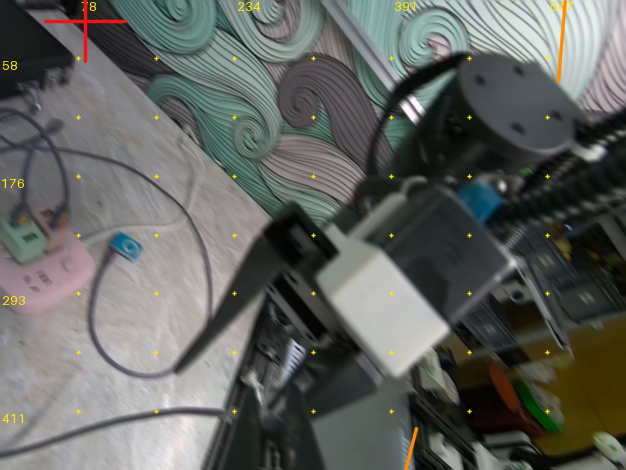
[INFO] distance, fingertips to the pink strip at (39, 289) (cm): 37.7
